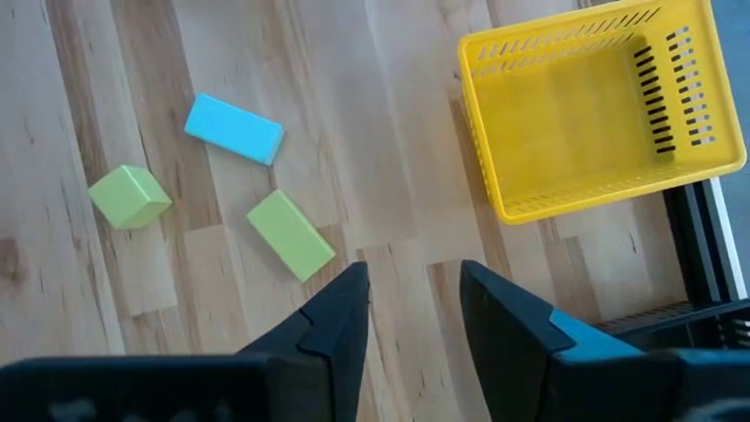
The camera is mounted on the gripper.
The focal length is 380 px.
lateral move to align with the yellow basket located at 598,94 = Right: 148 mm.
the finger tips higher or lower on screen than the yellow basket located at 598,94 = Lower.
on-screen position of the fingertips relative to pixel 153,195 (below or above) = Below.
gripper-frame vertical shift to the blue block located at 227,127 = Up: 19 mm.
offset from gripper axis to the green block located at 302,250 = Left: 65 mm and down: 60 mm.
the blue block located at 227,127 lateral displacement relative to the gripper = Left: 116 mm.
